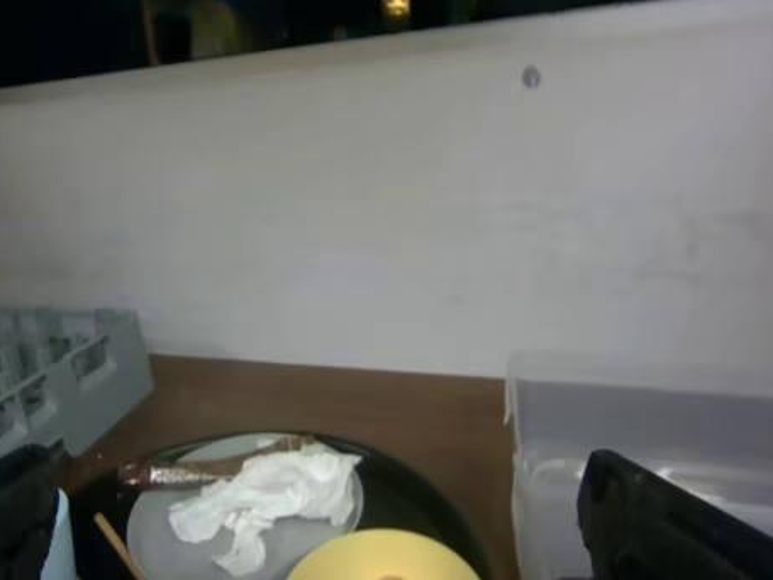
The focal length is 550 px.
Are the fingertips left or right of the thin wooden chopstick at [100, 519] from this viewpoint?
right

Is the plate at [289, 538] found to the left or right of the thin wooden chopstick at [100, 519] in this wrist-cam image?
right

